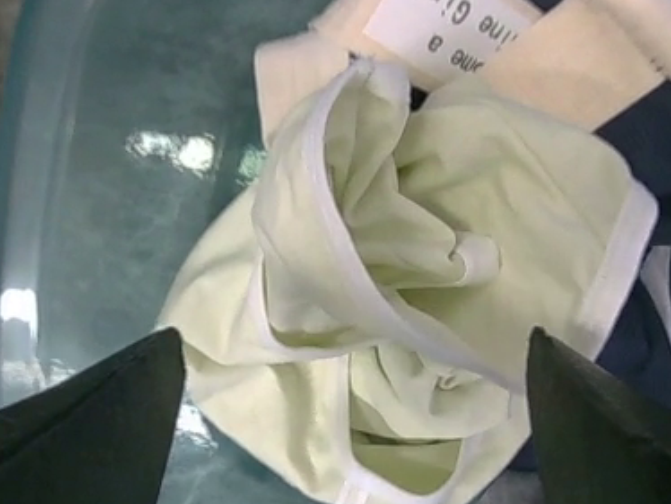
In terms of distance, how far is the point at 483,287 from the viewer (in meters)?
0.174

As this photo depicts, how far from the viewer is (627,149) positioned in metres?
0.197

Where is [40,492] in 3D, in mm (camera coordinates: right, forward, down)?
(-37, 89, 30)

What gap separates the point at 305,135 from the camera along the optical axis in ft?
0.482

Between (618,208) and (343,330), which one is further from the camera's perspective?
(343,330)

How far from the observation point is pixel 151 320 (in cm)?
28.0

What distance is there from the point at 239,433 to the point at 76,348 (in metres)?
0.087

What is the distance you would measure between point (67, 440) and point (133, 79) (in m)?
0.201

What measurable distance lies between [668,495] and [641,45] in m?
0.144

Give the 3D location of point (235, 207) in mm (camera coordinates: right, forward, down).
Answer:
(-30, 220, -14)

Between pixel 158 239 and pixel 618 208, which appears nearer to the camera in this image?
pixel 618 208

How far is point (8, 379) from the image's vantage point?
0.288 metres

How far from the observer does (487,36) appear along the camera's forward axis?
7.55 inches

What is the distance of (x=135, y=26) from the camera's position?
26.9 centimetres

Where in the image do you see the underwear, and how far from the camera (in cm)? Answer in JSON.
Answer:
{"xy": [399, 302], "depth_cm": 14.7}

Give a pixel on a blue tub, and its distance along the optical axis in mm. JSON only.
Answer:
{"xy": [58, 140], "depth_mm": 191}

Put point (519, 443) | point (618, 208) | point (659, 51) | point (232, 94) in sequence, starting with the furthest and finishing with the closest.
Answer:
point (232, 94)
point (519, 443)
point (659, 51)
point (618, 208)

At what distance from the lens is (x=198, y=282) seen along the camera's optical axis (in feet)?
0.732

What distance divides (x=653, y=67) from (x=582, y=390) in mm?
116
